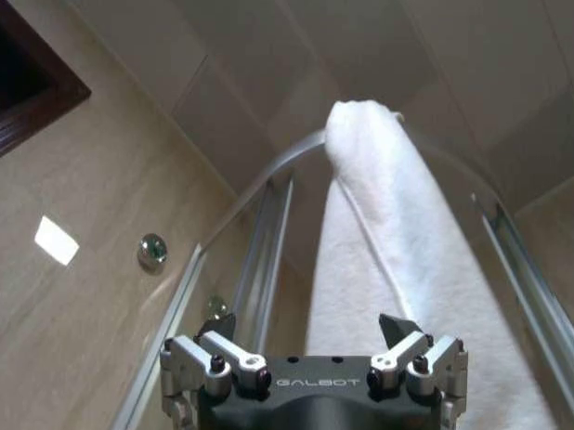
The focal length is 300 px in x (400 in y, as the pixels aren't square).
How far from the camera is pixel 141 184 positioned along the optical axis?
3.460 ft

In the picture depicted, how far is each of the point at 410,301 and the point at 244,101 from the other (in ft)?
3.33

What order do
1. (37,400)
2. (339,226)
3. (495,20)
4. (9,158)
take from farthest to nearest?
(495,20) → (9,158) → (37,400) → (339,226)

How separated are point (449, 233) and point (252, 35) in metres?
0.94

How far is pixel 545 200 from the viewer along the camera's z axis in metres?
1.16

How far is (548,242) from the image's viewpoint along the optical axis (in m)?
1.06

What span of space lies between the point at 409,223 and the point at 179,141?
1.10m

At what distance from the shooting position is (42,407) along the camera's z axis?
643 mm

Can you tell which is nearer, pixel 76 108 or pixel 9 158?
pixel 9 158

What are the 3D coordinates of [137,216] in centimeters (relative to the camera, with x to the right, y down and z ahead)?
(-48.7, 0.5, 99.3)

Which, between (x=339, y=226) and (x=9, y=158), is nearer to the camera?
(x=339, y=226)

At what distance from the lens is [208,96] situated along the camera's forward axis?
47.52 inches

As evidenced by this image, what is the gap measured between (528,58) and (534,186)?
0.39 metres

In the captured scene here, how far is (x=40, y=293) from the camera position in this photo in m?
0.72

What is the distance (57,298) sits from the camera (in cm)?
74.1

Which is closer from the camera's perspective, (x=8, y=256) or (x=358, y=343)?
(x=358, y=343)

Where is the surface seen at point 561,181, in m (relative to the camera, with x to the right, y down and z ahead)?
(1.039, -0.095, 1.129)

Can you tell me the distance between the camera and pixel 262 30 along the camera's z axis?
1.07 metres

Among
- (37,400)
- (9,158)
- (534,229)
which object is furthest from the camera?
(534,229)

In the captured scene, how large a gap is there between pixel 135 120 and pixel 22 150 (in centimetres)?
37.8

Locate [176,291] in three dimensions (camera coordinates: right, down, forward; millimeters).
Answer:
(-353, 181, 962)

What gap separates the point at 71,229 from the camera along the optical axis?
2.723ft

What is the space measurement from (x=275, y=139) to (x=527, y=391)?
1.09 metres
